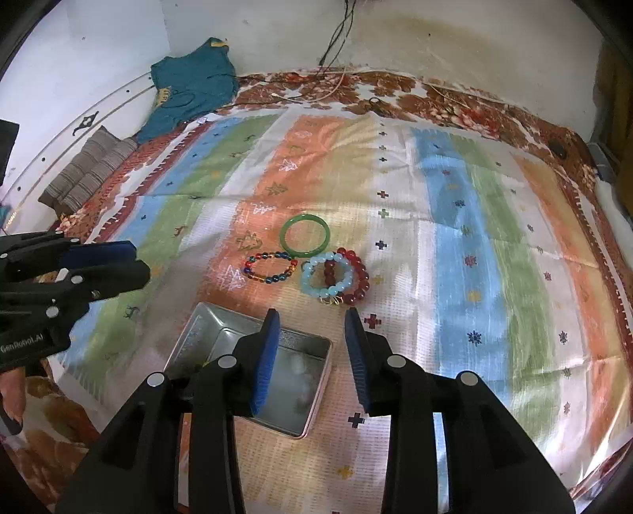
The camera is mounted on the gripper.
Taking the silver tin seen at (206, 328) as the reference, the teal garment seen at (190, 87) is farther away by 46.6 cm.
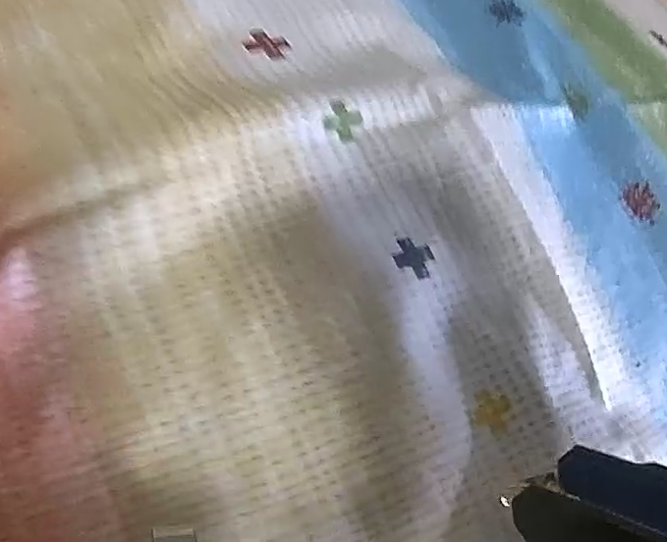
Taking the striped cloth seen at (270, 212) as the reference, the spot at (483, 155) is farther away by 3.5 cm.
